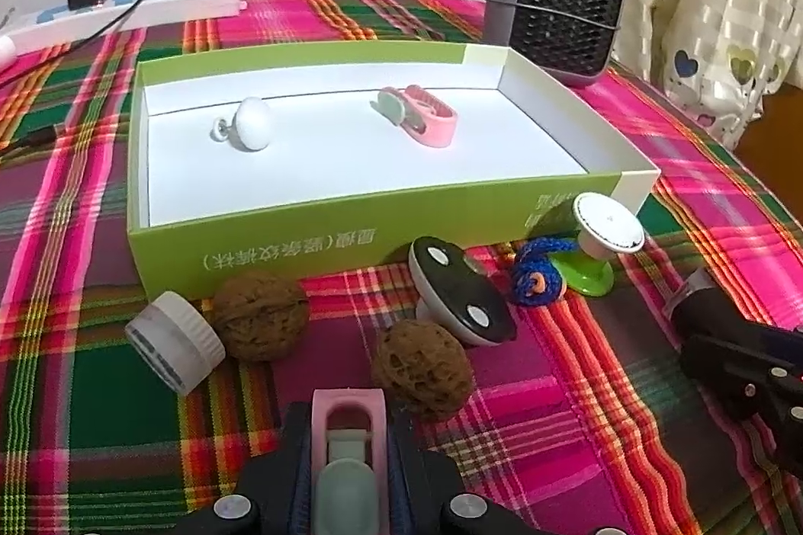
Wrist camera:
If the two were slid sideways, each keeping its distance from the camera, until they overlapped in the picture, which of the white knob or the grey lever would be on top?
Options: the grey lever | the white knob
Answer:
the grey lever
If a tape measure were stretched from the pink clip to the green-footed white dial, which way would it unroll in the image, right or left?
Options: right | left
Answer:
right
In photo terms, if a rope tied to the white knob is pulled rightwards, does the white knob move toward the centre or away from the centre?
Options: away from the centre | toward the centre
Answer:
toward the centre
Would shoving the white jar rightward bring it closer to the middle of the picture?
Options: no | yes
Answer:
yes
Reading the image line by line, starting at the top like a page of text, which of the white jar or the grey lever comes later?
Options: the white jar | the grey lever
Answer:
the grey lever
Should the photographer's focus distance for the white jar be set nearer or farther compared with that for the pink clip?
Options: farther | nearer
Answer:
nearer
